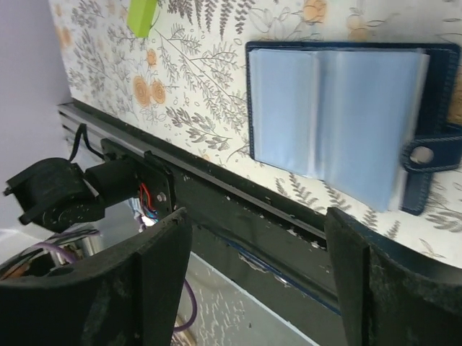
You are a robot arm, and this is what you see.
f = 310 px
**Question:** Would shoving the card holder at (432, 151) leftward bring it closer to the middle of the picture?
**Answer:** Yes.

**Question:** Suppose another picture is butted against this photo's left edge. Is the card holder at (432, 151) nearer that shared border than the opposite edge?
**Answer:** No.

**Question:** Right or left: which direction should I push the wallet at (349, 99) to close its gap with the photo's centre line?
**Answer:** Left.

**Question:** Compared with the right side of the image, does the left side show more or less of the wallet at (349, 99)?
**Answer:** Less.

